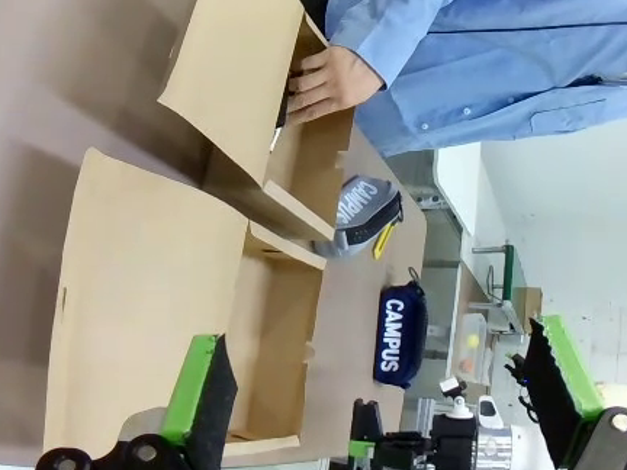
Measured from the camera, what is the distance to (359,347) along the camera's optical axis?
0.99 meters

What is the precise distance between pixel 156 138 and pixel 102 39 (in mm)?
120

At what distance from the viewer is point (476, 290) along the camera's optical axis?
2193 millimetres

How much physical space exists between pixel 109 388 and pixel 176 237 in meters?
0.14

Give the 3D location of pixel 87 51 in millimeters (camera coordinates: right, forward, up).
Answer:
(-214, 443, 168)

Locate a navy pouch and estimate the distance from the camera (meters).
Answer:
(396,335), 1.083 meters

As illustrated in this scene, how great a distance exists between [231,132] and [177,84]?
0.09 metres

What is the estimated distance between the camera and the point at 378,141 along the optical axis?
1018mm

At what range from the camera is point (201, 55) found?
43.6cm

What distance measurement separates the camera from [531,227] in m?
3.56

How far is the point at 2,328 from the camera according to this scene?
379mm

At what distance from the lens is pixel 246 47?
1.656ft

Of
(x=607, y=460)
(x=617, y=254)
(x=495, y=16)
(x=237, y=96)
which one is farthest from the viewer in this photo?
(x=617, y=254)

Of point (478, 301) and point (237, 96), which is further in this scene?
point (478, 301)

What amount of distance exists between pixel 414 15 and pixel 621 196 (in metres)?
3.11

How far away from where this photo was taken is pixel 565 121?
85.4cm

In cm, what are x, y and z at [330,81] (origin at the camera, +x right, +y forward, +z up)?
(1.9, 63.5, 19.0)

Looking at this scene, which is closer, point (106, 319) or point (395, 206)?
point (106, 319)
